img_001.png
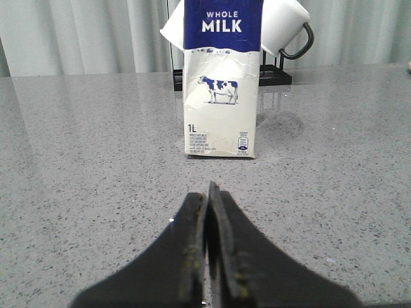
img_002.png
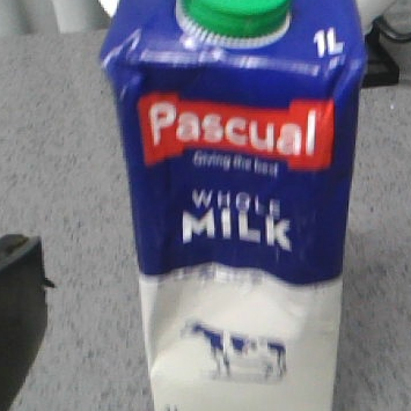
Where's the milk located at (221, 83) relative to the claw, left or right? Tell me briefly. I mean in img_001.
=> From what I can see, right.
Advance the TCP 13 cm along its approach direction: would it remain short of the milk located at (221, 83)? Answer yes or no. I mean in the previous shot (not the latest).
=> Yes.
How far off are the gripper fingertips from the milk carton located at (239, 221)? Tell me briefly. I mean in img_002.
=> Around 6.2 cm to the milk carton located at (239, 221).
